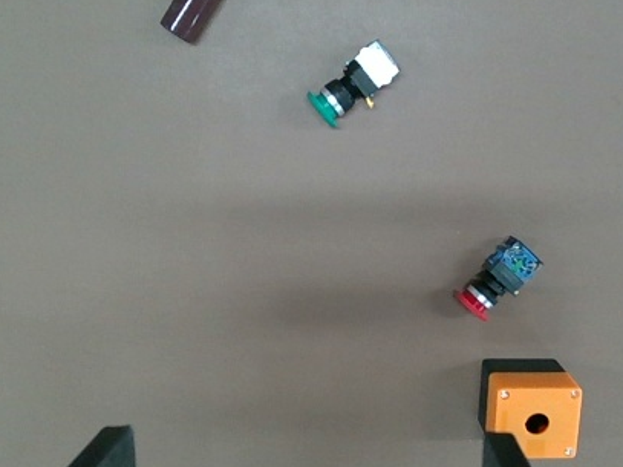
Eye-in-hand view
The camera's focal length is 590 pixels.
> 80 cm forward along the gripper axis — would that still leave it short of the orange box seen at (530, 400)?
No.
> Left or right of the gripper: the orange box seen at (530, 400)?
right
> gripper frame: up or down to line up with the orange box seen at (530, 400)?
Down.
